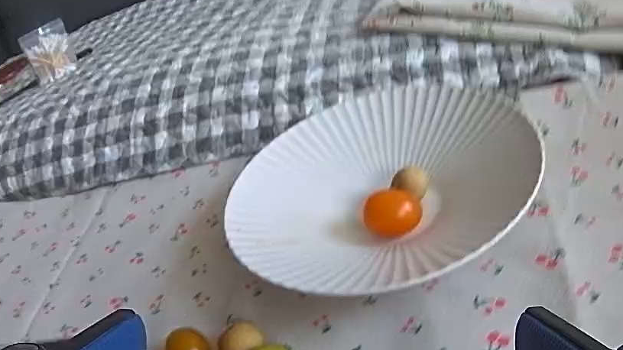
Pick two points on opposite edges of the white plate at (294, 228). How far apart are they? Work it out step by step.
Actual size ≈ 21.1 cm
Edges: (229, 243), (541, 139)
Size in the image = √((541 − 229)² + (243 − 139)²) = 329 px
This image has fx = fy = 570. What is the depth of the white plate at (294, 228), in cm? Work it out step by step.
Depth = focal length × actual size / size in the image = 570 × 21.1 / 329 = 36.6 cm
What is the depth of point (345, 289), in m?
0.299
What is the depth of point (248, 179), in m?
0.420
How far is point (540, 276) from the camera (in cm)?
31.3
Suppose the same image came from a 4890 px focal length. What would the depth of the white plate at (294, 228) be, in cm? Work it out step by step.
Depth = focal length × actual size / size in the image = 4890 × 21.1 / 329 = 313.6 cm
